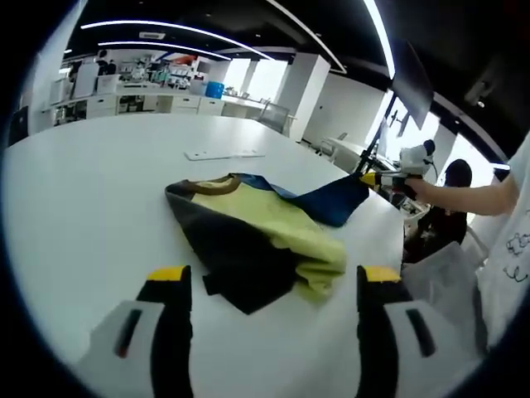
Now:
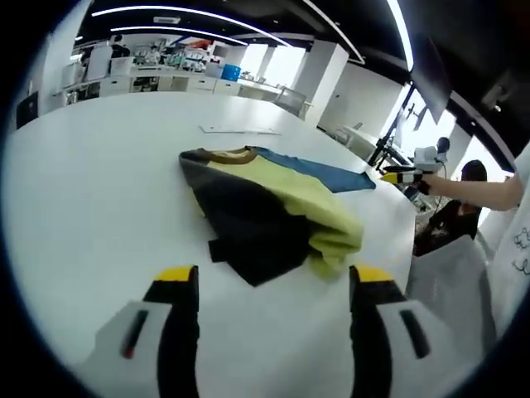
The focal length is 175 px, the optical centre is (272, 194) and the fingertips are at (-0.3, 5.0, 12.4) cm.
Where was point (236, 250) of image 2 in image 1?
[227, 281]
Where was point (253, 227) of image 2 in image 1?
[242, 260]
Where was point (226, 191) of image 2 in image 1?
[212, 226]
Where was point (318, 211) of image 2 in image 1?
[301, 243]
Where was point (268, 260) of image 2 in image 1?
[258, 289]
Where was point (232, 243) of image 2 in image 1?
[223, 274]
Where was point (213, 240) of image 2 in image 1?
[206, 276]
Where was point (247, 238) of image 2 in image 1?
[236, 271]
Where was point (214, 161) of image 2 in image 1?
[199, 193]
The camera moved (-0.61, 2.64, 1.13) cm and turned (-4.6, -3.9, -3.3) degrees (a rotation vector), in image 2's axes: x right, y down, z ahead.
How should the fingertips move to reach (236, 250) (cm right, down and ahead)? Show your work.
Same point in image 1: (227, 281)
Lens distortion: too large to triangulate
Depth by eye ≈ 19.0 cm
Right of the camera ≈ -4.1 cm
Down from the camera ≈ 6.4 cm
Offset = (right, down, depth) − fingertips = (-4.1, 6.4, 19.0) − (-0.3, 5.0, 12.4) = (-3.8, 1.4, 6.6) cm
Would closing now pinch that exact spot? no
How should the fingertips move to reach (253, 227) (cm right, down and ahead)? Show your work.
Same point in image 1: (242, 260)
Lens distortion: too large to triangulate
Depth by eye ≈ 20.3 cm
Right of the camera = (x − centre x) × depth / focal length = (253 − 272) × 20.3 / 175 = -2.2 cm
Down from the camera = (y − centre y) × depth / focal length = (227 − 194) × 20.3 / 175 = 3.8 cm
Offset = (right, down, depth) − fingertips = (-2.2, 3.8, 20.3) − (-0.3, 5.0, 12.4) = (-1.9, -1.2, 7.9) cm
Would closing now pinch that exact spot? no
